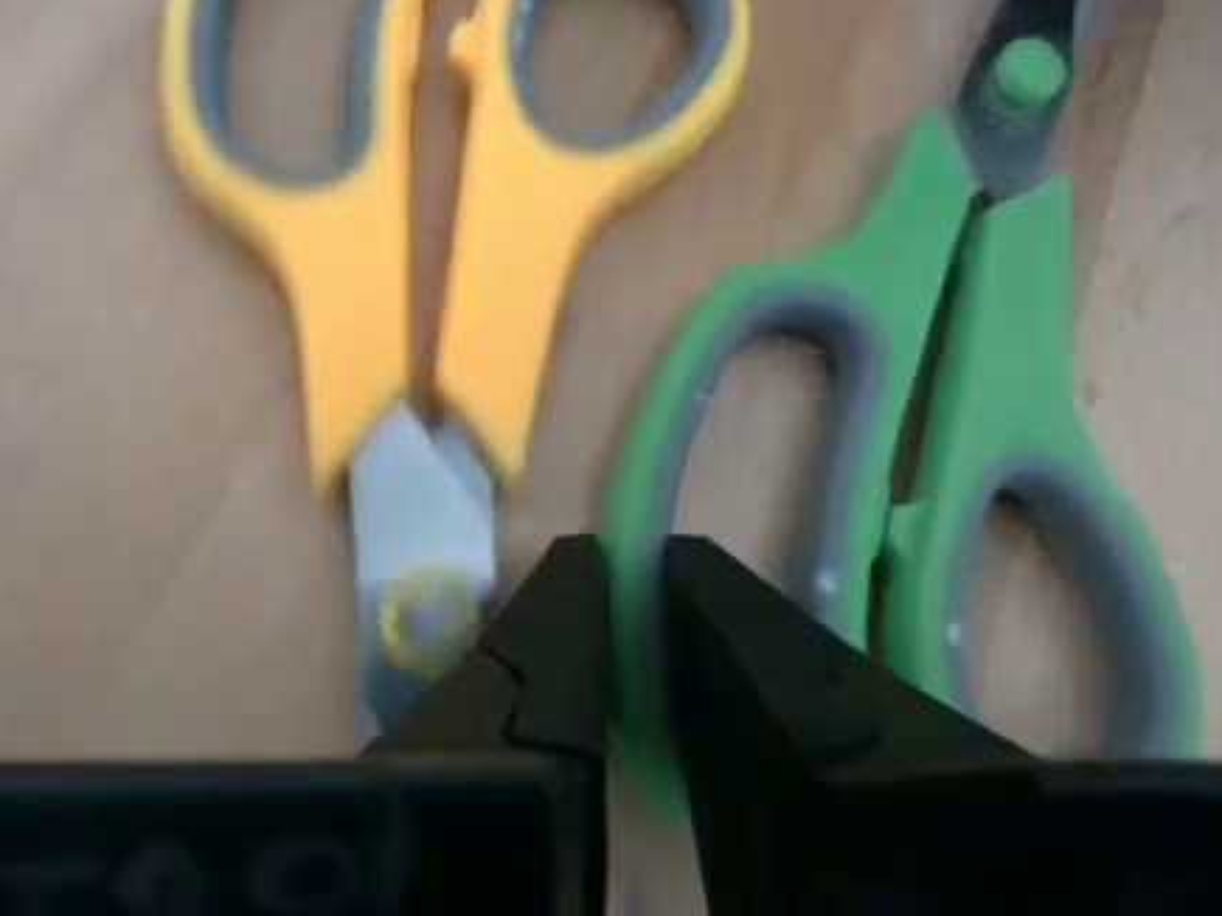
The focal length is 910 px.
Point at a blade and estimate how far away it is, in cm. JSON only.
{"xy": [1023, 63], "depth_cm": 11.8}
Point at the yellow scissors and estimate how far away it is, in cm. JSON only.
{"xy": [324, 223], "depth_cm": 9.9}
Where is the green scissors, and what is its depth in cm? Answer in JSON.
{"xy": [967, 223], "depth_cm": 11.5}
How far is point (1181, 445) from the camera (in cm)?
11.7
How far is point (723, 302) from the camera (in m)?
0.106
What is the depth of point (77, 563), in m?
0.091
